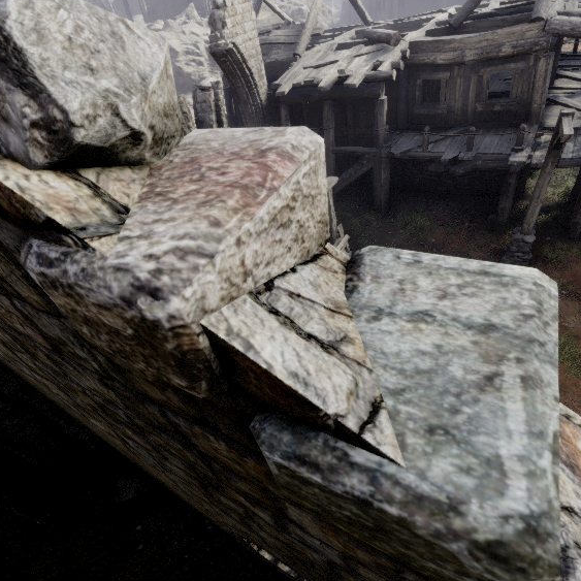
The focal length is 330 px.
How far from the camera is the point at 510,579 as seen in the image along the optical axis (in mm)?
618

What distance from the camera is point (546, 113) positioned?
13.5 m

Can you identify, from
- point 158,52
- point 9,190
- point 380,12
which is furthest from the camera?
point 380,12

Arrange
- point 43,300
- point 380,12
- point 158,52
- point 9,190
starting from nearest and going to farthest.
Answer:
point 9,190 < point 158,52 < point 43,300 < point 380,12

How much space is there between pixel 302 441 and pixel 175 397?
0.67m

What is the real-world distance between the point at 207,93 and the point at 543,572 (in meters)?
14.1

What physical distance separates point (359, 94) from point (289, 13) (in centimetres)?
2930

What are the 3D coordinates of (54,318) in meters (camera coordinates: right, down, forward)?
(-1.02, 0.12, 1.40)

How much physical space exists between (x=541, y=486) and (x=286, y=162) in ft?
3.38

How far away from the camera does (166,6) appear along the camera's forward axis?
1577 inches

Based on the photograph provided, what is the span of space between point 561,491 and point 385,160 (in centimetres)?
1463

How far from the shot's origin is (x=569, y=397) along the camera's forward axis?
26.4 ft

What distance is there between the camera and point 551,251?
11901mm

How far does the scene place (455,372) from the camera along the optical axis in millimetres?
892

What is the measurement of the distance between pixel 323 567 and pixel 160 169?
2903 millimetres

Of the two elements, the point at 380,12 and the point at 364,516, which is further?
the point at 380,12

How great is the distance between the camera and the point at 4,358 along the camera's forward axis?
3977mm

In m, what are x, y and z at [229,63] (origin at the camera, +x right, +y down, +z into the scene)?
(-2.43, -8.97, 13.36)

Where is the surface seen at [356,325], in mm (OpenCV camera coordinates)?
(212, 115, 1064)

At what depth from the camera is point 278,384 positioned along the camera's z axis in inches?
30.8

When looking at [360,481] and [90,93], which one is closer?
[360,481]

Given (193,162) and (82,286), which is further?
(193,162)

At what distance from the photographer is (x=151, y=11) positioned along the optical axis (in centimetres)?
3993
